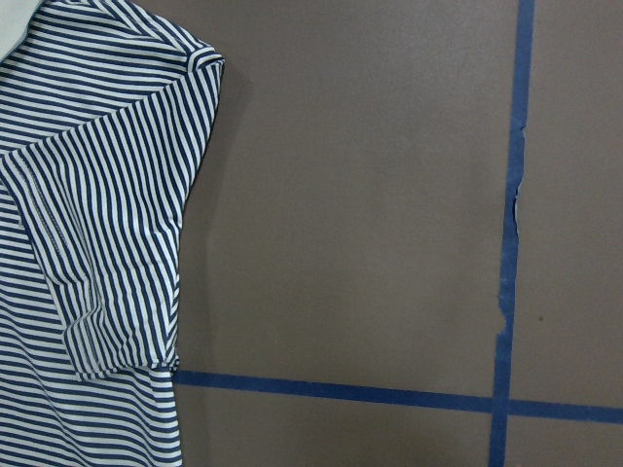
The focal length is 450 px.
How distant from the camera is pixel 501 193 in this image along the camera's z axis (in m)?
0.29

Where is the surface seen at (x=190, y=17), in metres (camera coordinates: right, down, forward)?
(-0.084, -0.148, 0.310)

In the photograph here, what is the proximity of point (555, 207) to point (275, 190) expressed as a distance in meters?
0.18

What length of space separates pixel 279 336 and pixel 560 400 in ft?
0.59

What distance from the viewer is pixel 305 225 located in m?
0.30

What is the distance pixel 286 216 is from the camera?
0.980 feet

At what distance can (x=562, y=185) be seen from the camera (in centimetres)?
28.2

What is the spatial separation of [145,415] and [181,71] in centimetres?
22.7

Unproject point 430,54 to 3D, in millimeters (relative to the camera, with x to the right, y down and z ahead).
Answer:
(76, -115, 291)

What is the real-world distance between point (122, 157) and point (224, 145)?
0.230ft

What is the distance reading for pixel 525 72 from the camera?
0.936 ft

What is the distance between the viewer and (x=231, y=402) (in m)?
0.30

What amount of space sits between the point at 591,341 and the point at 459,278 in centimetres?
8.8

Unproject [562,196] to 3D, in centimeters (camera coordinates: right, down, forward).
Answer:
(15.6, -2.3, 28.2)

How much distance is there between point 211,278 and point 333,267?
82 mm

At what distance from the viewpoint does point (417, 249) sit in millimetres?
290

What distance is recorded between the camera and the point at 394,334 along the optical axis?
11.42 inches

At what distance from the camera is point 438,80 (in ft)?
0.95
